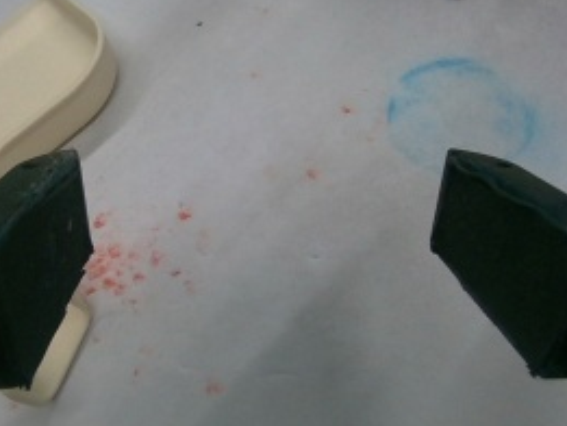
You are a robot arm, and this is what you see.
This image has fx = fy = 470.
Guess how far the surface at (565, 183) is from the lens.
14.7 cm
Camera distance of the surface at (348, 414)?
12.6 cm
For this image, is the surface at (94, 27) less than 35 cm away from the camera? Write 1 for yes and 0 for no.
1
Estimate depth: the surface at (216, 109).
18.2 cm
